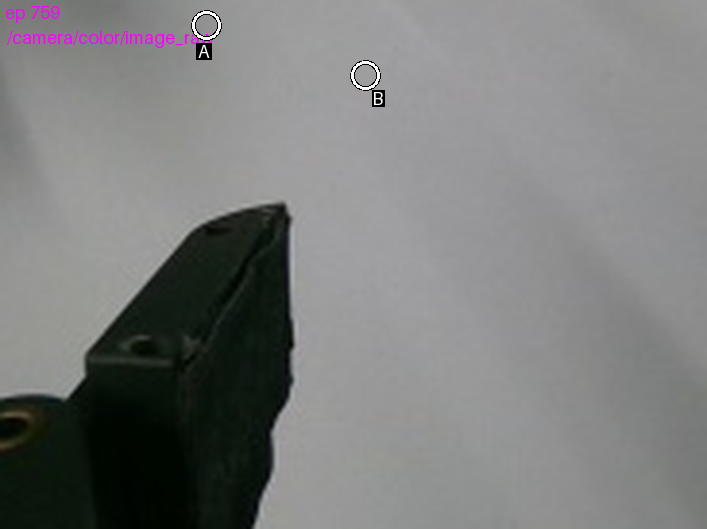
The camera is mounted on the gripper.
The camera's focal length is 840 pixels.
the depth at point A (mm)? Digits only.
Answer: 309
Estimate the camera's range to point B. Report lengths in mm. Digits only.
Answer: 278
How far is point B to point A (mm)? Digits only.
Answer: 70
